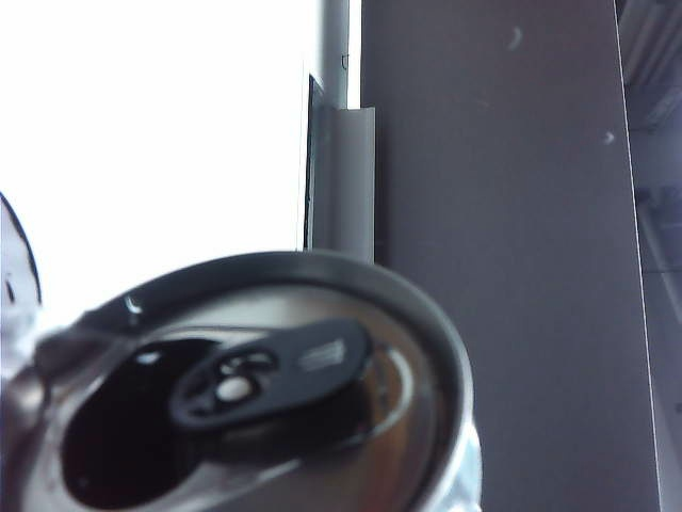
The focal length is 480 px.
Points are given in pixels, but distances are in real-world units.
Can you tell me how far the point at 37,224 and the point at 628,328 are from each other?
514mm

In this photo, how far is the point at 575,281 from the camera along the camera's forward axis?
516 millimetres

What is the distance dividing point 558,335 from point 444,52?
0.37m

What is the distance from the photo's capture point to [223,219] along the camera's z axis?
36.2 centimetres

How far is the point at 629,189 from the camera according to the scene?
0.52 metres

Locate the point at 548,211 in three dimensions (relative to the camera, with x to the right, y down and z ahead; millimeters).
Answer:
(222, -47, 537)

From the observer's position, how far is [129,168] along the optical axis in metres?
0.27

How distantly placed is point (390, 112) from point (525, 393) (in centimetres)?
36.8

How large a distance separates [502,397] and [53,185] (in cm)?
45.7

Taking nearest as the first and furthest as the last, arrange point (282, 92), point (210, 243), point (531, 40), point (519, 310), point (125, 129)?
point (125, 129), point (210, 243), point (282, 92), point (519, 310), point (531, 40)

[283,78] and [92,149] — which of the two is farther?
[283,78]

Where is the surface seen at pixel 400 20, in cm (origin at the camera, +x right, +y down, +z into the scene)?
(7.0, -30.8, 64.1)

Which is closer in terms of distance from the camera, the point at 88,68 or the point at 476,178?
the point at 88,68

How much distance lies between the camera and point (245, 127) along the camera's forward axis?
401 millimetres

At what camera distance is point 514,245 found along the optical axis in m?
0.54

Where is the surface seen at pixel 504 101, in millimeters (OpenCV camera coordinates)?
(186, -180, 575)

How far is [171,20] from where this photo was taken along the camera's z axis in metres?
0.32

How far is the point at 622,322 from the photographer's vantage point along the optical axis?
1.631 ft

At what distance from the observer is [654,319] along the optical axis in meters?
3.77

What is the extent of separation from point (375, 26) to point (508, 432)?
52.8cm

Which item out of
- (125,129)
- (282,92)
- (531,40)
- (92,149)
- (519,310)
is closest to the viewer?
(92,149)

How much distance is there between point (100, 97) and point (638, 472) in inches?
21.61
